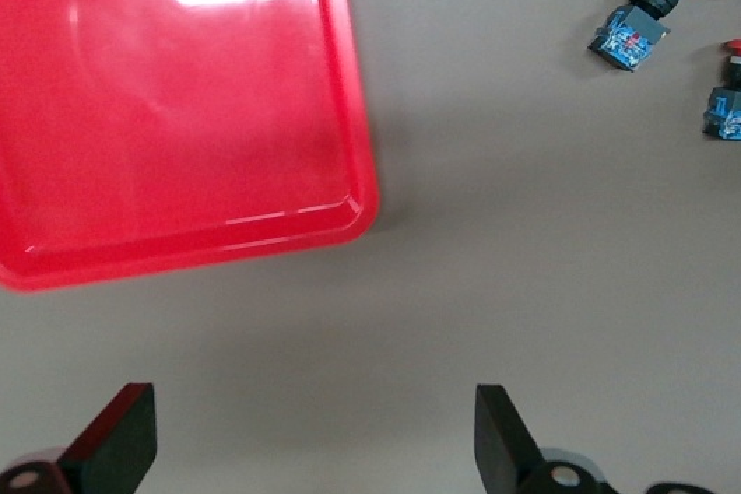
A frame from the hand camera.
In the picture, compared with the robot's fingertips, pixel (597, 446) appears lower.
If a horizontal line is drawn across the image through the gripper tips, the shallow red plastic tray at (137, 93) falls above it.
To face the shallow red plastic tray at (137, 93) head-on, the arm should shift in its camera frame up.
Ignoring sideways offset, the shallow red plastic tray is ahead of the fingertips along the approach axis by 27.7 centimetres.
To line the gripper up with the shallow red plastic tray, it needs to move 16.0 centimetres to the left.
